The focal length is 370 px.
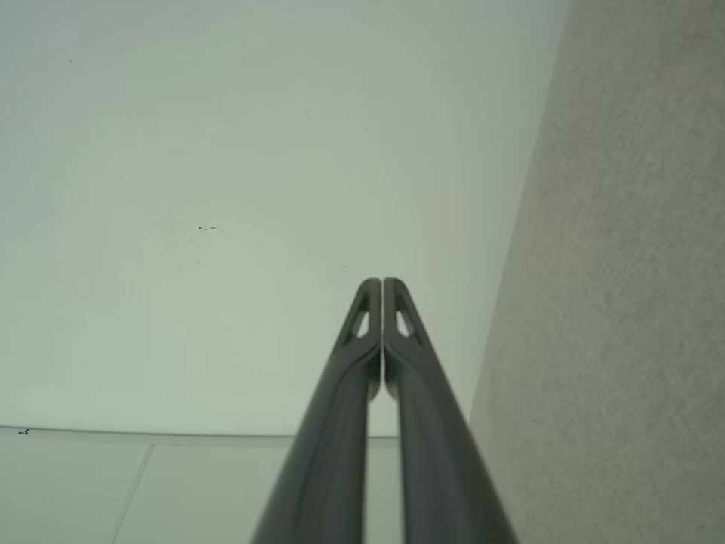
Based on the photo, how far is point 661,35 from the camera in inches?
6.72

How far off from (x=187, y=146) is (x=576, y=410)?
635mm

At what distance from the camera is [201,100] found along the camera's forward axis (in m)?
0.559

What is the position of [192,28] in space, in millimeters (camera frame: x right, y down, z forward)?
(-235, -337, 503)

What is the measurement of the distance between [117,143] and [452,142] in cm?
54.4

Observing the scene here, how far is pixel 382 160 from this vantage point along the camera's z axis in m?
0.592

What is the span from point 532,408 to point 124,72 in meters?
0.694

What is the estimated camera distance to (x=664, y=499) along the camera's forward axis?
175 millimetres

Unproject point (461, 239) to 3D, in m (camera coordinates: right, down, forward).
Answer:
(0.180, -0.061, 0.668)

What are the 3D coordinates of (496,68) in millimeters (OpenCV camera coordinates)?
(188, -287, 502)

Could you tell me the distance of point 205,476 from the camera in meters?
0.848

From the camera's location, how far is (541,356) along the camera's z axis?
12.37 inches

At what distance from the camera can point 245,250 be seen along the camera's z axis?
0.714 m

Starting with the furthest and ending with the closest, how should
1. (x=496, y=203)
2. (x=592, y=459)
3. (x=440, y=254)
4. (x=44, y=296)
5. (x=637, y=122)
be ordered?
(x=44, y=296), (x=440, y=254), (x=496, y=203), (x=592, y=459), (x=637, y=122)

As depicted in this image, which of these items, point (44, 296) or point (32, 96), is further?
point (44, 296)

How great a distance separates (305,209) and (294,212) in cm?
2.1

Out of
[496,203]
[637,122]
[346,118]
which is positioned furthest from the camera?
[496,203]

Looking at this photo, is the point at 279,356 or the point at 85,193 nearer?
the point at 85,193

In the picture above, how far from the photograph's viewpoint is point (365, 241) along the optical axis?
68.5 cm

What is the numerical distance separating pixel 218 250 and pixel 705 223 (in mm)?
710

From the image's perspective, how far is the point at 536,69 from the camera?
1.636 ft

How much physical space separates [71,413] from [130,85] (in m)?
0.929
